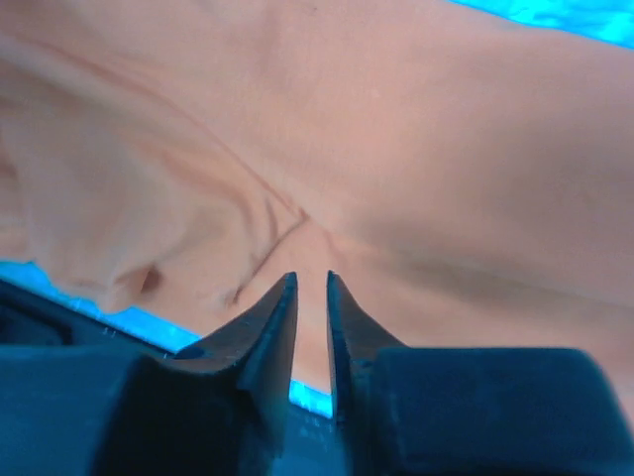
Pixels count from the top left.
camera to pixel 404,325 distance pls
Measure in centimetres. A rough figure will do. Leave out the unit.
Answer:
21
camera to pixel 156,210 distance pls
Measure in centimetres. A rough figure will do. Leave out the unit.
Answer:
22
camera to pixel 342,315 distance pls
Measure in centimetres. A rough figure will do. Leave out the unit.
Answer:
10
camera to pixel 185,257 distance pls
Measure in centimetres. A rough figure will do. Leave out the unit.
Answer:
23
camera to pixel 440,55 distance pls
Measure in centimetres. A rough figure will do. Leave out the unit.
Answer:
16
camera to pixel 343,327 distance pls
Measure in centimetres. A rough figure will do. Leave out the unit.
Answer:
9
